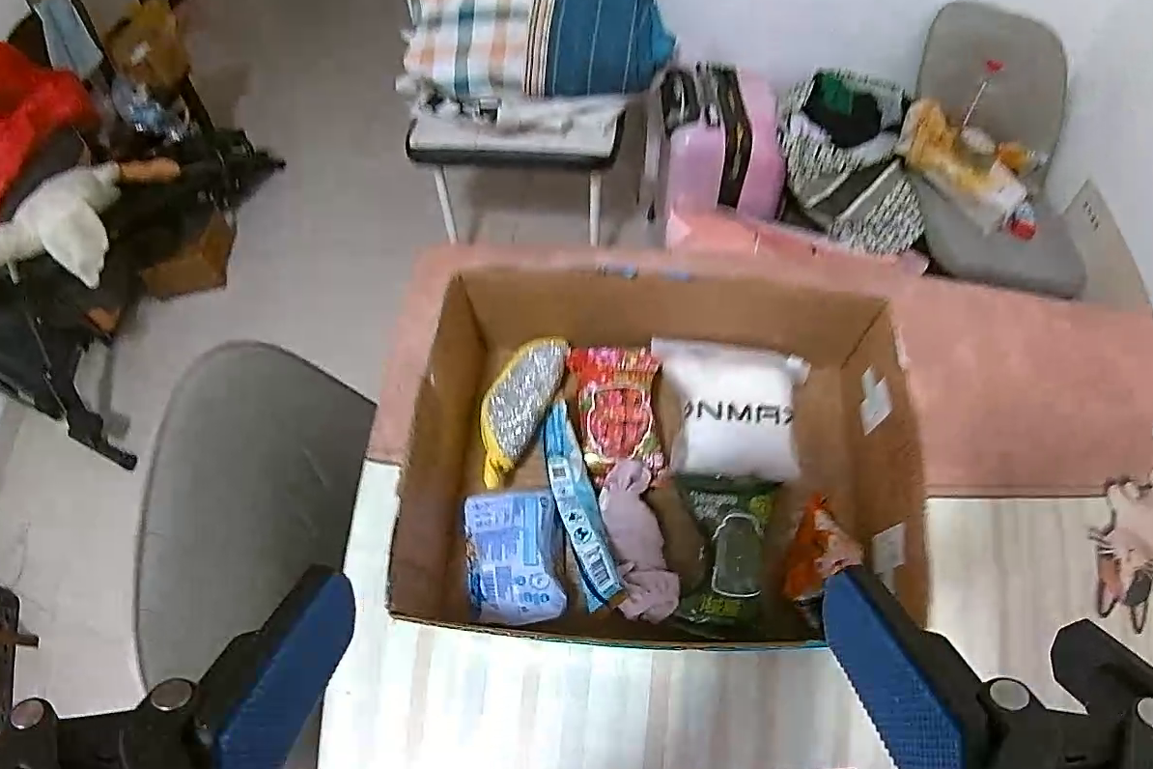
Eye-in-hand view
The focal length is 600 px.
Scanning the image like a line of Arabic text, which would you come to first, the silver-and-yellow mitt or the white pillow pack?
The white pillow pack.
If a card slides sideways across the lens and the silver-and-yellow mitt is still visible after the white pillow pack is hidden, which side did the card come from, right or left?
Right.
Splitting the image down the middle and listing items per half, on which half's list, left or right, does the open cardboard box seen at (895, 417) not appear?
Left.
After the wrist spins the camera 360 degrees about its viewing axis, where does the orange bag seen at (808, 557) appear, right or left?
Right.
